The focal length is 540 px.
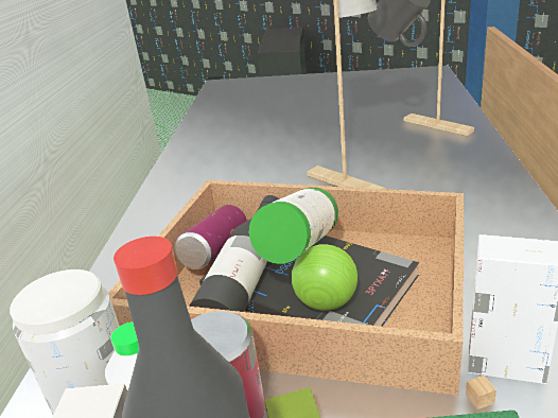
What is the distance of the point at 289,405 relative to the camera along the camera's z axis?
0.512m

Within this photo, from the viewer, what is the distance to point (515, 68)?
1.286m

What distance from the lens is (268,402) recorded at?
0.519 metres

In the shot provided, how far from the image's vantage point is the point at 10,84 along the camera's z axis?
3.235 feet

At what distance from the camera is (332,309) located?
0.630m

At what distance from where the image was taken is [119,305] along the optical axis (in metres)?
0.627

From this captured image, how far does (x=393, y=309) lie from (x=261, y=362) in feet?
0.584

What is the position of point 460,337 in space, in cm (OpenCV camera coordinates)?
(17.9, 12.7, 51.7)

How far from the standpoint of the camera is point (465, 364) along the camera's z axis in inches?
22.94

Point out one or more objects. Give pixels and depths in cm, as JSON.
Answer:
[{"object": "box", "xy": [516, 307], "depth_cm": 50.9}, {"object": "bottle", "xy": [184, 399], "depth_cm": 32.0}, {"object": "mug", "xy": [400, 11], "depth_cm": 90.5}]

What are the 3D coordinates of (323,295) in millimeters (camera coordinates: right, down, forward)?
(51, 98, 609)

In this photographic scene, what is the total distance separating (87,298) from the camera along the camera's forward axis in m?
0.522
